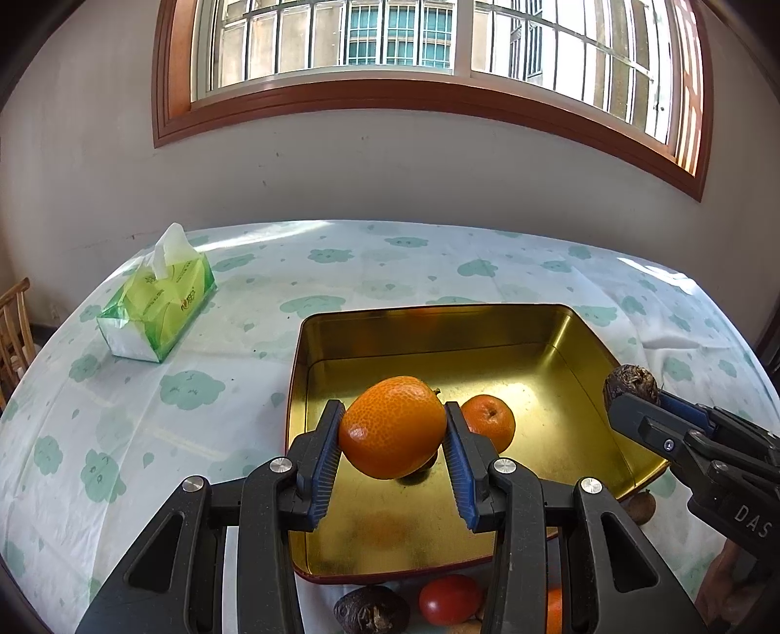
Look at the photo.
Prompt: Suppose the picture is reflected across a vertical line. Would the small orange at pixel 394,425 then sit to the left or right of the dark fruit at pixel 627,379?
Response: Right.

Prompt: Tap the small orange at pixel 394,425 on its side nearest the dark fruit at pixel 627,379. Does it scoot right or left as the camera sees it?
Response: Left.

